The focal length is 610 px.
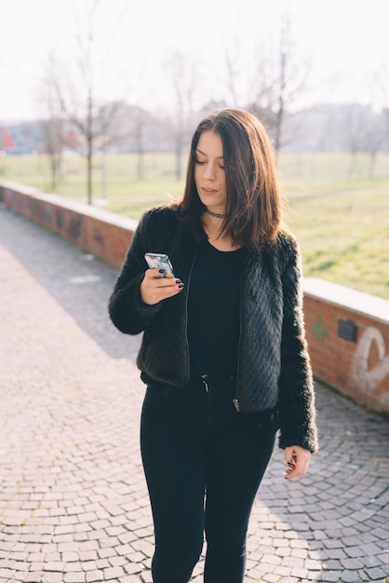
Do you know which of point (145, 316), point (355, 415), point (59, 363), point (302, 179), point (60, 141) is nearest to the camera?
point (145, 316)

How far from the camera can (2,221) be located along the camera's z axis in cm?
1878

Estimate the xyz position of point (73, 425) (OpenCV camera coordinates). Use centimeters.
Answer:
(-94, 104, 473)

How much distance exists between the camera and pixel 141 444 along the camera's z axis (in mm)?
2186

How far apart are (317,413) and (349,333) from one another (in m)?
0.70

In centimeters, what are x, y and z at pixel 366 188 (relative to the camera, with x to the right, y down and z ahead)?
(697, -417, 2475)

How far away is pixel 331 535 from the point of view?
3.30 meters

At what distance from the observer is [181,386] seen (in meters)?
2.08

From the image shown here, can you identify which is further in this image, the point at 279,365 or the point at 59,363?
the point at 59,363

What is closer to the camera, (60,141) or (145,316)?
(145,316)

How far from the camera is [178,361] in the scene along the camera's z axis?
6.77ft

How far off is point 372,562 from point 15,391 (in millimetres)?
3476

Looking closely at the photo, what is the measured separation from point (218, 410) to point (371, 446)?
2.63 meters

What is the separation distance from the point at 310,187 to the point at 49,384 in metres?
24.1

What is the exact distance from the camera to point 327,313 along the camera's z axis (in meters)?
5.31

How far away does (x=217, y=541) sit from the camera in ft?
7.20

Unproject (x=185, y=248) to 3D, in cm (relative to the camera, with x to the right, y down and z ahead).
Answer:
(-3, -16, 221)

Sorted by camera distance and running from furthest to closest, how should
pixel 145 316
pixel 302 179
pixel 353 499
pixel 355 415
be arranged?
pixel 302 179 > pixel 355 415 > pixel 353 499 > pixel 145 316

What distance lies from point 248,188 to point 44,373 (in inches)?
166

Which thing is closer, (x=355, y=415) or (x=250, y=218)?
(x=250, y=218)

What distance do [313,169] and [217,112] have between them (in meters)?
43.6

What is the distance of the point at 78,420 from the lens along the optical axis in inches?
190

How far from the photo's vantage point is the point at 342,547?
3.20 meters
